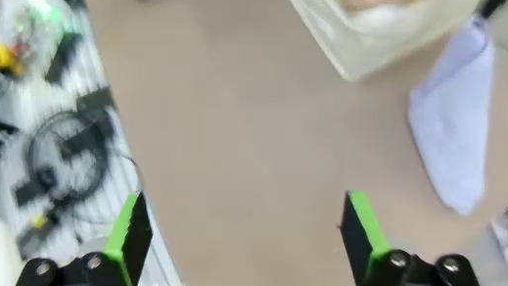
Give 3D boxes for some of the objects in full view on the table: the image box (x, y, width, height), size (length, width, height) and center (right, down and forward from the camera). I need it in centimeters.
1. light purple cloth: [408, 19, 87, 196], [19.7, 7.7, 18.5], [25.0, -0.3, 38.5] cm

